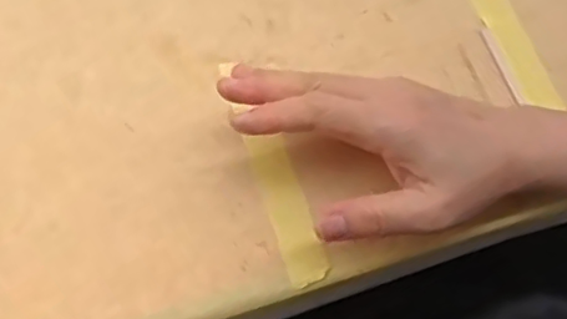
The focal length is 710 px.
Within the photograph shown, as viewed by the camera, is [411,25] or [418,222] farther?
[411,25]

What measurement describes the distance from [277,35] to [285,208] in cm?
11.5

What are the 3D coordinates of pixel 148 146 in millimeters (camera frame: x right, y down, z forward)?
(-81, -8, 431)

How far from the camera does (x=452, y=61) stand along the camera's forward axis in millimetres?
461

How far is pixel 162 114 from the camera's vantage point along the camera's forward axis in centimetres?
43.9

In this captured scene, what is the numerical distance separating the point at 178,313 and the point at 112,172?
92 mm

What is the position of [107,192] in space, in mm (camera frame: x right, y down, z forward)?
(-104, 19, 423)

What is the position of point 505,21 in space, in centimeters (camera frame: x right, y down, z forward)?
(15.0, -9.3, 47.4)

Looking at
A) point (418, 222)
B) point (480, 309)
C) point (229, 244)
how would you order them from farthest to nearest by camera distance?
point (480, 309)
point (229, 244)
point (418, 222)

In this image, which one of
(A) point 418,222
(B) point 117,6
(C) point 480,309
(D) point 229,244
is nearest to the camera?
(A) point 418,222

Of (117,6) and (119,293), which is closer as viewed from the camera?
(119,293)

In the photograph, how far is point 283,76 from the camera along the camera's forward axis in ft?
1.31

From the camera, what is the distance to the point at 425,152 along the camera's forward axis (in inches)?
14.87

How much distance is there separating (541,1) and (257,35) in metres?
0.20

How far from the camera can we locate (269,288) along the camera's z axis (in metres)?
0.41

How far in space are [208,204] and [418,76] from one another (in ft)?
0.53

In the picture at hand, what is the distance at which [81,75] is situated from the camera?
1.452ft

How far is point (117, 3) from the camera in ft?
1.51

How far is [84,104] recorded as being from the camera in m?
0.44

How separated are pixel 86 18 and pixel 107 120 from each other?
0.07m

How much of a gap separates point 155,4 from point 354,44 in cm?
13.4

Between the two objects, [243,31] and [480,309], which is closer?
[243,31]

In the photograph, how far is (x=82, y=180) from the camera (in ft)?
1.39
